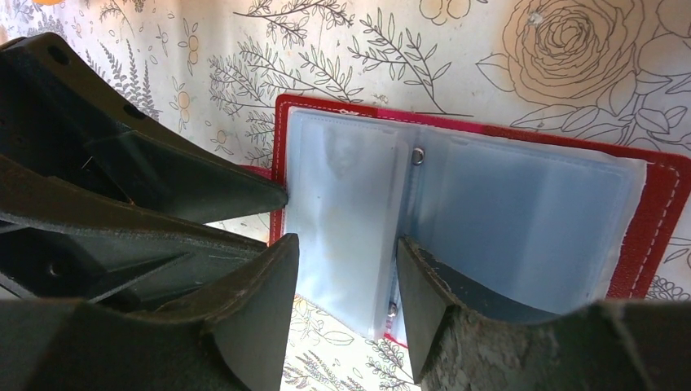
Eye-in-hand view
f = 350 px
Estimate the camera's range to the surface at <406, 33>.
Estimated at 136 mm.
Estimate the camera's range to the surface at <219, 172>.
Estimated at 165 mm.
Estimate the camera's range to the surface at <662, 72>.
Estimated at 97 mm.
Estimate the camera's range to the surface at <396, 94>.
Estimated at 143 mm.
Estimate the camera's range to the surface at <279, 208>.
Estimated at 183 mm.
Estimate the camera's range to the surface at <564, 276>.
Estimated at 112 mm.
